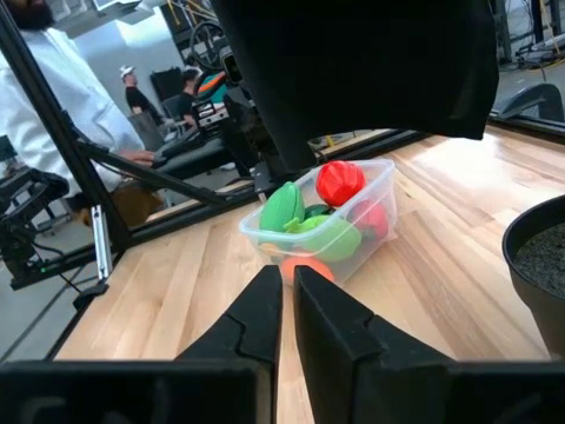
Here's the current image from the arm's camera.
I'm wondering how far the spot at 518,31 is from the spot at 333,360. (Unit: centimeters) Roughly is fine.
Answer: 507 cm
How far does the spot at 526,37 lie from the point of view of this shot? (Unit: centimeters) Roughly is fine.
Answer: 412 cm
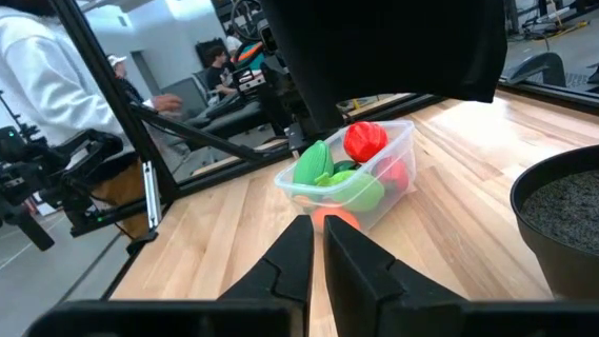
I'm wondering how far the spot at 586,122 is from the spot at 383,189. (Unit: centimeters) Roughly is fine.
Answer: 29 cm
How far does the spot at 55,274 lie from the point of view of this shot? (Unit: centimeters) Roughly is fine.
Answer: 302 cm
